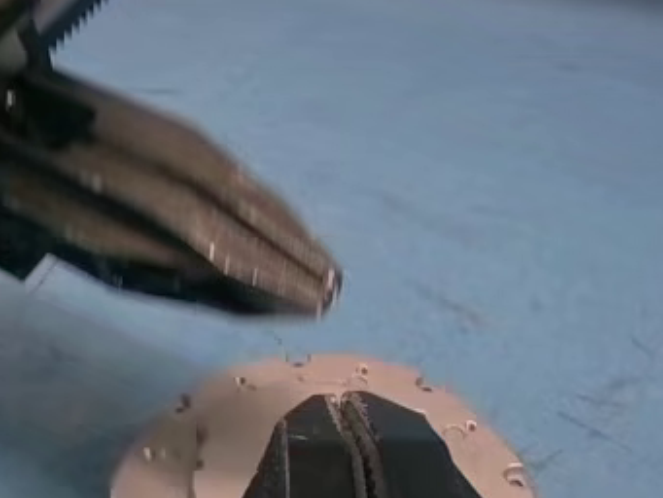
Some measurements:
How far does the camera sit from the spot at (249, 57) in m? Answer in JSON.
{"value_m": 0.450}
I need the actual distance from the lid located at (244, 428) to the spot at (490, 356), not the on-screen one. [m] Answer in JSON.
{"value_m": 0.128}
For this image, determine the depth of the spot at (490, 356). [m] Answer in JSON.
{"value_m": 0.269}
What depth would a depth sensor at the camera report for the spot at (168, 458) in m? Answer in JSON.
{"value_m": 0.173}
